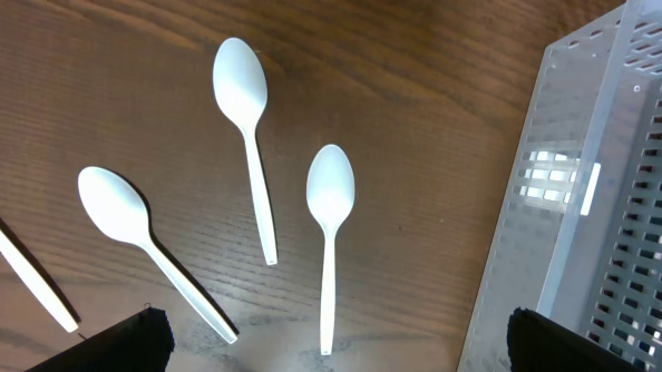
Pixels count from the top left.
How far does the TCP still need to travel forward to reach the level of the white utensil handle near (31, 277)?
Close to 0.139 m.
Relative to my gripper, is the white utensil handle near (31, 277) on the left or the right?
Should be left.
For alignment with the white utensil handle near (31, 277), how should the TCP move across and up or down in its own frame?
It's 0.221 m left and 0.093 m down.
